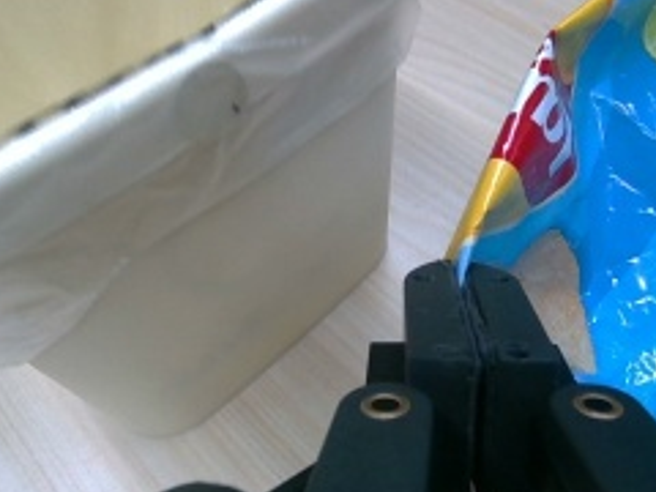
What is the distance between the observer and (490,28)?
35.8 centimetres

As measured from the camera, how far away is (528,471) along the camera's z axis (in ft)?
0.25

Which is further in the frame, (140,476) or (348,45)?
(140,476)

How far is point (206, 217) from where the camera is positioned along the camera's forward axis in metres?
0.16

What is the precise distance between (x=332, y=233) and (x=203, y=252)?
6.0 cm

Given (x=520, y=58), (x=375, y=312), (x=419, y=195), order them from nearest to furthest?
1. (x=375, y=312)
2. (x=419, y=195)
3. (x=520, y=58)

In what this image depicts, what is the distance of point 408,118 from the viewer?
320mm

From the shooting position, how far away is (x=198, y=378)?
213 mm

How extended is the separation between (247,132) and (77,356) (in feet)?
0.25

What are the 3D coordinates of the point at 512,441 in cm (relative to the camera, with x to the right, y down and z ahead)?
(2.4, 2.6, 7.5)

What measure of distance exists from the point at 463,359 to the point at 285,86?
94mm

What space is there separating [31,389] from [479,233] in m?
0.21

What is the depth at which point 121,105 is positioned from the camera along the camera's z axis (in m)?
0.12

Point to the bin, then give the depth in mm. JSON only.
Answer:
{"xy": [165, 200], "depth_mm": 145}

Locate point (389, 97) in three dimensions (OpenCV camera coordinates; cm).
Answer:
(2.0, -4.7, 18.9)

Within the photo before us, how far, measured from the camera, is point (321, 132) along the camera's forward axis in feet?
0.57

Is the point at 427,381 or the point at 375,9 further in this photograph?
the point at 375,9

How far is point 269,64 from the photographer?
0.14 meters
